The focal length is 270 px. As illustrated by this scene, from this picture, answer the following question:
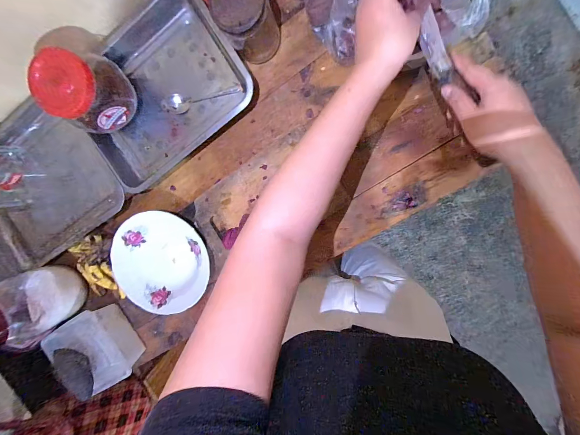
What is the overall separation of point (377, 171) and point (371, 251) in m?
0.276

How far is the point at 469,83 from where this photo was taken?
30.4 centimetres

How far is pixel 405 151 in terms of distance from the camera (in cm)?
49.9

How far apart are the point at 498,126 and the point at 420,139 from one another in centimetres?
22.0

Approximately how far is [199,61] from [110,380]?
0.673 m

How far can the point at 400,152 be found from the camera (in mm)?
501

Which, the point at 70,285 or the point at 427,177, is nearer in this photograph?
the point at 427,177

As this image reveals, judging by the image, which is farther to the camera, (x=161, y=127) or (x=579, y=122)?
(x=579, y=122)

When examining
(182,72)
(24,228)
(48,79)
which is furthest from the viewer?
(24,228)

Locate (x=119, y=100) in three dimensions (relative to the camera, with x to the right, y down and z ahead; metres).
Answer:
(-0.312, -0.215, 0.492)

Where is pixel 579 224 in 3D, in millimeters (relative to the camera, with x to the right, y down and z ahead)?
(284, 7, 263)

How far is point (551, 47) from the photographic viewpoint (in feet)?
3.376

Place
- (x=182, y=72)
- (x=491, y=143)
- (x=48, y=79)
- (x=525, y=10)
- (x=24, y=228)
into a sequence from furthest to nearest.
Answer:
(x=525, y=10), (x=24, y=228), (x=182, y=72), (x=48, y=79), (x=491, y=143)

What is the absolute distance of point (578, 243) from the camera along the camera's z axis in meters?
0.261

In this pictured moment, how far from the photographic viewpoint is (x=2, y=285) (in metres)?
0.497

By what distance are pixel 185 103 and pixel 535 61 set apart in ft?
4.456

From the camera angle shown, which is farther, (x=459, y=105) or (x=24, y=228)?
(x=24, y=228)

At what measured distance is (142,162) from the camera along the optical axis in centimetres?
56.2

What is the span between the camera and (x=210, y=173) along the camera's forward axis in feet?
1.838

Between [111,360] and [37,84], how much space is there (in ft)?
1.714

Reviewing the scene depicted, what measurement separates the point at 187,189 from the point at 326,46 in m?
0.383

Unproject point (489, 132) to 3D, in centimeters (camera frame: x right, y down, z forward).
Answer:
(21.1, -8.9, 28.4)

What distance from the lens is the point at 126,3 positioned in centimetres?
52.4
